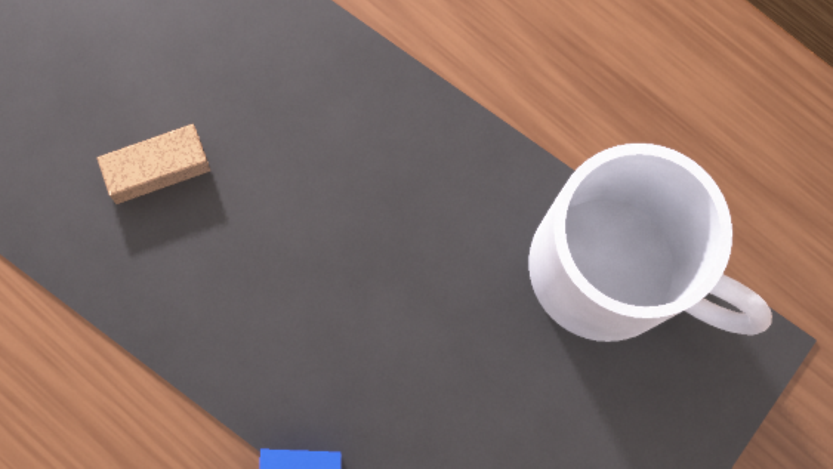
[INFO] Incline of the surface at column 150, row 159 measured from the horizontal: 0 deg
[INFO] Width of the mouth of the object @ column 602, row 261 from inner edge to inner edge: 68 millimeters
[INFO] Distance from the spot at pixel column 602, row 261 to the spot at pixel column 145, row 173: 230 millimeters
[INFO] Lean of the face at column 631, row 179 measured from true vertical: 0 deg
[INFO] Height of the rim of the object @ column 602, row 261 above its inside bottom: 88 millimeters
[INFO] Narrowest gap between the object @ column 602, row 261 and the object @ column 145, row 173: 166 millimeters
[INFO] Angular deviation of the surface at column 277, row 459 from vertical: 90 deg
